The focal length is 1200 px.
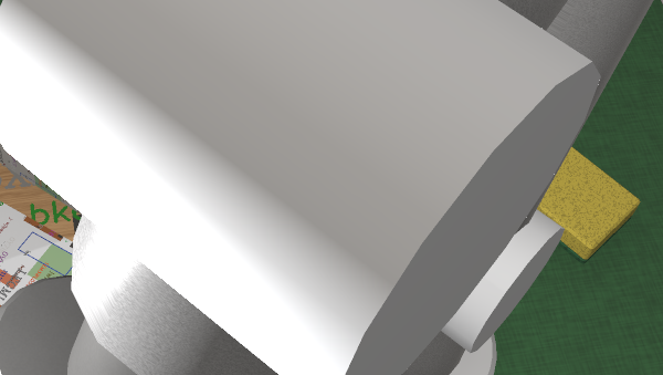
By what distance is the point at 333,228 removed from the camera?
0.231 metres

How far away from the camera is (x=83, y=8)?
0.249m

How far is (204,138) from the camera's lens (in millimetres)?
240

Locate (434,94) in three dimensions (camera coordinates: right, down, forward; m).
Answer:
(0.020, -0.018, 0.232)

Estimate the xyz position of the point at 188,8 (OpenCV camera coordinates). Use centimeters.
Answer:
(-2.9, -3.6, 24.3)

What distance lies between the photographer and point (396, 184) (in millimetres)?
227

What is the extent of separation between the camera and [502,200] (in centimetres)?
26.8

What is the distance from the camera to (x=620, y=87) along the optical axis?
109.5cm

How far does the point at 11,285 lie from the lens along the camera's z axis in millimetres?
912

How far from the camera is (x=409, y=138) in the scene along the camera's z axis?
0.229 m

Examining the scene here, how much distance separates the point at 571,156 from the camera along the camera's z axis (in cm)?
101.2

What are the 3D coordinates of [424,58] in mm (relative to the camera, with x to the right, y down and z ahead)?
(18, -25, 237)
